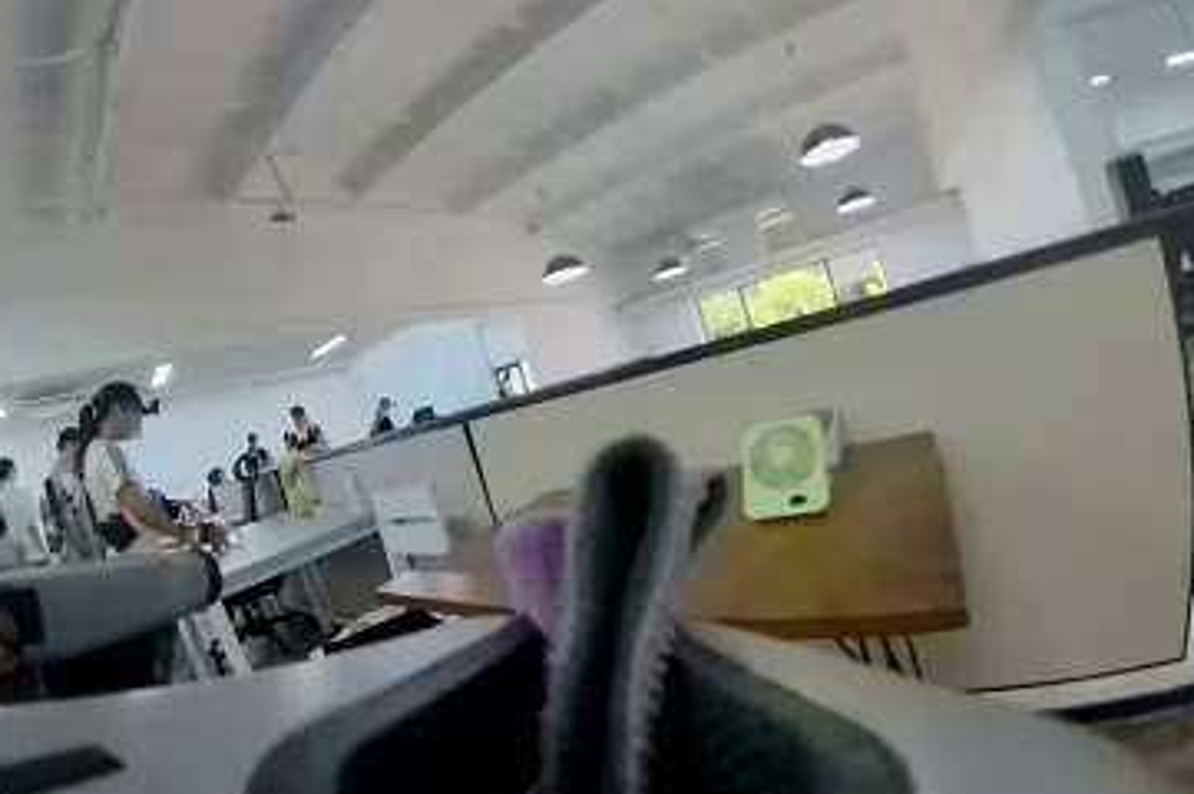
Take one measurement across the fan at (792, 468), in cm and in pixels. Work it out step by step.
Actual size ≈ 14.0 cm
Endpoints: (742, 468), (831, 468)
Size in pixels = 831 - 742 = 89 px
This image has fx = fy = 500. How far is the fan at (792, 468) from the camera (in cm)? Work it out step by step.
Distance from the camera = focal length · actual size / size in pixels = 500 · 14.0 / 89 = 78.7 cm
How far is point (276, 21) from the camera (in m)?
2.494
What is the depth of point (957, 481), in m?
0.845
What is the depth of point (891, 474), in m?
0.740
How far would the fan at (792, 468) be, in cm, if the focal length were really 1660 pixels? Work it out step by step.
Distance from the camera = focal length · actual size / size in pixels = 1660 · 14.0 / 89 = 261.1 cm
